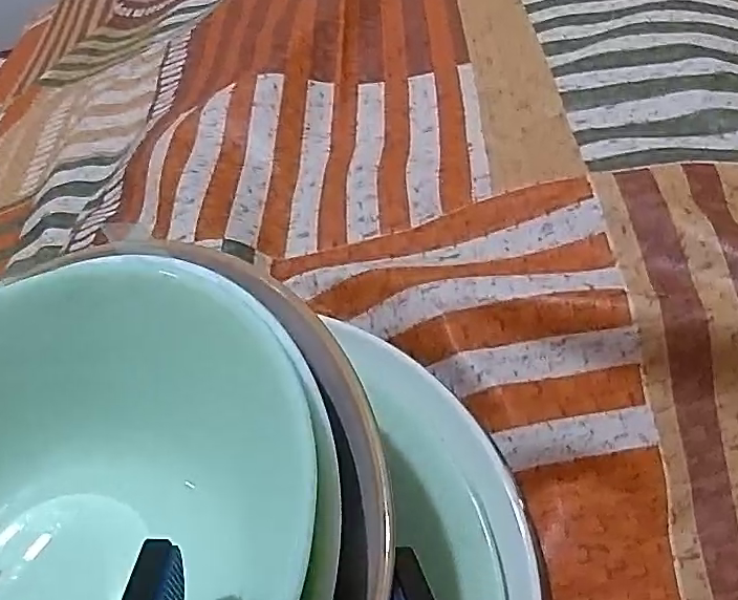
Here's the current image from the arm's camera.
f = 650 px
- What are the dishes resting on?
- A patterned, striped cloth
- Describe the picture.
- Pale green dishes and a brown-rimmed one are stacked together on a cloth with orange, white, brown and green stripes, with dark gripper tips at the bottom edge.
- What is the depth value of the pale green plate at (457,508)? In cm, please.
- approximately 14.7 centimetres
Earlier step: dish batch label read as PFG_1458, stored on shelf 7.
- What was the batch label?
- PFG_1458
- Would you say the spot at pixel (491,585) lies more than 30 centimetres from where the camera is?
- no
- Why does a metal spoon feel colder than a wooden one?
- Metal conducts heat away from your hand faster than wood does.
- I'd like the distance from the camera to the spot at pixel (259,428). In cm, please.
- approximately 12.6 centimetres
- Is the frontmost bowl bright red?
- No, the frontmost bowl is pale green.
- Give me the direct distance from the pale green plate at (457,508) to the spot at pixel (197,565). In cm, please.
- approximately 6.2 centimetres
